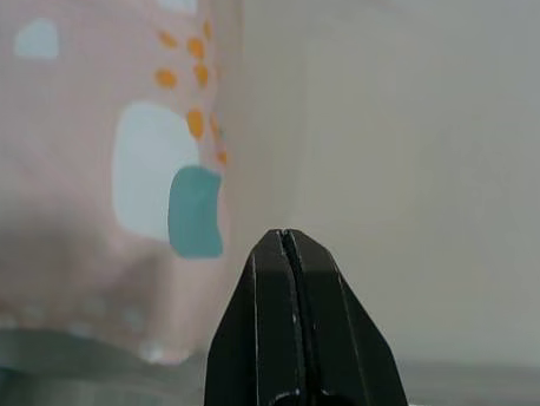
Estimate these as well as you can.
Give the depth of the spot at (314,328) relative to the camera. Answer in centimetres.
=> 7.6 cm from the camera.
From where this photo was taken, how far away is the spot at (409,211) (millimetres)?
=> Depth: 343 mm.
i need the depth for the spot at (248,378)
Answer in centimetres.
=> Somewhere near 7.1 cm.
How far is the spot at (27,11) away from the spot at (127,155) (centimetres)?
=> 9.5 cm or so.
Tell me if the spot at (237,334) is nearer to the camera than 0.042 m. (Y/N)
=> N.
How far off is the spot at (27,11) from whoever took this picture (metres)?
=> Depth: 0.247 m.
